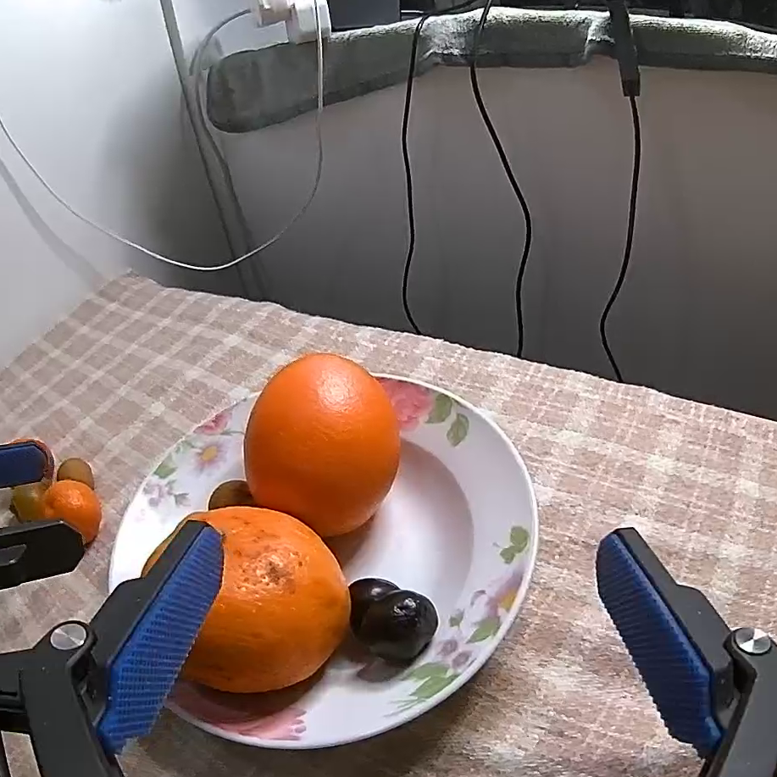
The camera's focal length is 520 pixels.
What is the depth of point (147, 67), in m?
0.457
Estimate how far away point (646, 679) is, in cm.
8.0
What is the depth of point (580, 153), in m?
0.331
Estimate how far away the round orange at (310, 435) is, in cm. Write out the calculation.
Real size ≈ 6.3 cm
Opposite edges: (253, 406), (394, 478)
Size in pixels = √((394 - 253)² + (478 - 406)²) = 158 px
Depth = focal length × real size / size in pixels = 520 × 6.3 / 158 = 20.7 cm
